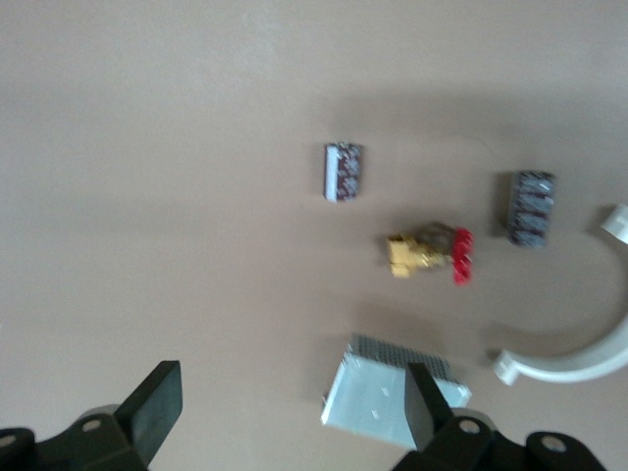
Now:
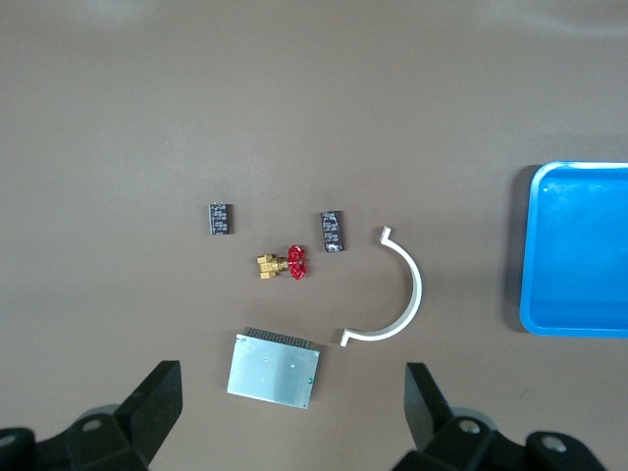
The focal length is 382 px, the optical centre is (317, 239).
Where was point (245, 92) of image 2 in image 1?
out of view
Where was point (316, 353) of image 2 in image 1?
[461, 391]
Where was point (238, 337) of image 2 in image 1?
[347, 356]
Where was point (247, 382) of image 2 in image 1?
[354, 414]
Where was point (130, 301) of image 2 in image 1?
[181, 282]
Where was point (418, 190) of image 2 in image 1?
out of view
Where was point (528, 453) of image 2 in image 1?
on the gripper
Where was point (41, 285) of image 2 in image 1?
[48, 247]
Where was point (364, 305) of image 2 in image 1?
[545, 322]
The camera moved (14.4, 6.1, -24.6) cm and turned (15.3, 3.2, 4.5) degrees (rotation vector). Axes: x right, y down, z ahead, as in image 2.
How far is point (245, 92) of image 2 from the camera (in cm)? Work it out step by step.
In image 1: out of view, so can't triangulate
Depth by eye ≈ 57.4 cm
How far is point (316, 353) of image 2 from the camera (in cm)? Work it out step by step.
In image 1: (461, 391)
Lens distortion: small
Corrected for the turn = (461, 391) rotated by (-15.3, -3.2, -4.5) degrees = (474, 508)
Disparity in x = 474 − 316 = 158 px
Pixels from centre = 474 − 317 = 157 px
Depth = (focal length × move right − pixels from centre × move ahead) / disparity = (382 × 14.4 − 157 × (-24.6)) / 158 = (5500.8 − (-3862.2)) / 158 = 9363 / 158 = 59.3 cm
